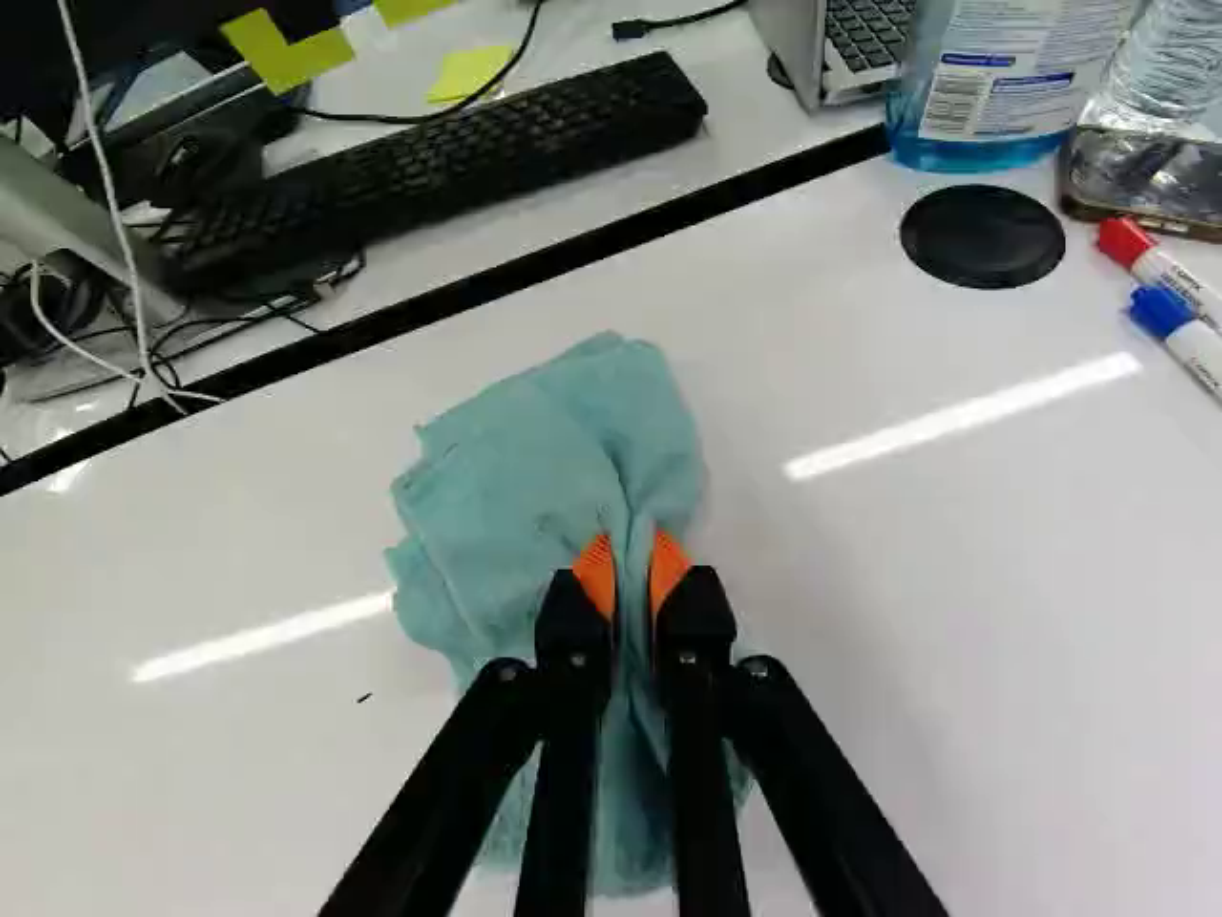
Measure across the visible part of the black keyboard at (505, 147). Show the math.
Physical size ≈ 43.5 cm
Edge pixels: (170, 260), (691, 86)
Size in the image = √((691 - 170)² + (260 - 86)²) = 549 px
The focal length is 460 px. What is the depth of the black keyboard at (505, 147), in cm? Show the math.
Distance from the camera = focal length × physical size / size in the image = 460 × 43.5 / 549 = 36.4 cm
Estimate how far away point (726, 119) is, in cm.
35.9
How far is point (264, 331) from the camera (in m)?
0.353
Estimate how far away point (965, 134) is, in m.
0.274
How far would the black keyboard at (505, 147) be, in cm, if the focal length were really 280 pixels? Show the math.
Distance from the camera = focal length × physical size / size in the image = 280 × 43.5 / 549 = 22.2 cm
